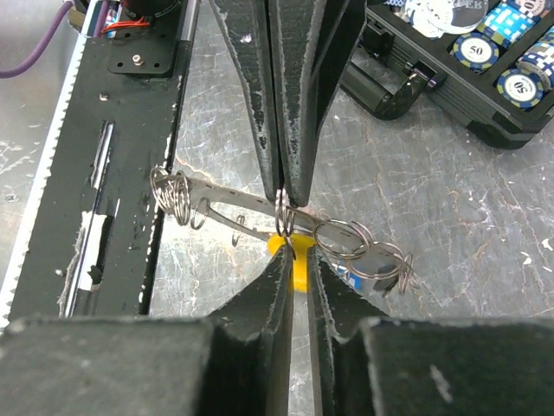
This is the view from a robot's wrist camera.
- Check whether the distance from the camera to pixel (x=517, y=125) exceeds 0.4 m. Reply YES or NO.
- NO
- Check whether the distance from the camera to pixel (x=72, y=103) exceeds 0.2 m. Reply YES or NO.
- YES
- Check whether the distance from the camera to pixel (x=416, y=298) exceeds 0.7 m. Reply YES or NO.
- NO
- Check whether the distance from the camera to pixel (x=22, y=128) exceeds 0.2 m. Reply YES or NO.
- YES
